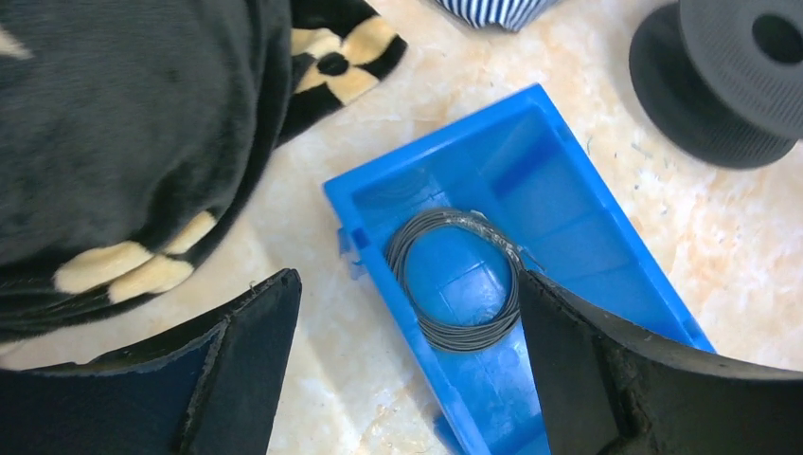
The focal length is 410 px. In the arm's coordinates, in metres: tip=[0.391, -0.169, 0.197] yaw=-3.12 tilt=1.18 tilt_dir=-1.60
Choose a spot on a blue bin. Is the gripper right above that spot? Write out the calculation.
Blue bin: pixel (503, 166)
Where the gripper would land: (394, 303)
Gap right in the picture ≈ 0.089 m
Gap up in the picture ≈ 0.116 m
Picture right, in the arm's axes = (cos(yaw), sin(yaw)) = (cos(-3.12), sin(-3.12)) = (-1.000, -0.022)
Picture up, in the arm's axes = (-sin(yaw), cos(yaw)) = (0.022, -1.000)
Move = gap right × picture right + gap up × picture up = 0.089 × (-1.000, -0.022) + 0.116 × (0.022, -1.000) = (-0.086, -0.118) m
Goal = tip + move = (0.391, -0.169) + (-0.086, -0.118) = (0.305, -0.287) m
Distance to move = √((-0.086)² + (-0.118)²) = 0.146 m
Lined up (within 0.02 m)? 0.146 ≥ 0.02, so no
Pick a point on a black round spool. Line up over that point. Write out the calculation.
Black round spool: pixel (715, 47)
Where the gripper would land: (394, 303)
Gap right in the picture ≈ 0.277 m
Gap up in the picture ≈ 0.226 m
Picture right, in the arm's axes = (cos(yaw), sin(yaw)) = (cos(-3.12), sin(-3.12)) = (-1.000, -0.022)
Picture up, in the arm's axes = (-sin(yaw), cos(yaw)) = (0.022, -1.000)
Move = gap right × picture right + gap up × picture up = 0.277 × (-1.000, -0.022) + 0.226 × (0.022, -1.000) = (-0.272, -0.232) m
Goal = tip + move = (0.391, -0.169) + (-0.272, -0.232) = (0.119, -0.401) m
Distance to move = √((-0.272)² + (-0.232)²) = 0.358 m
Lined up to begin with (within 0.02 m)? 0.358 ≥ 0.02, so no
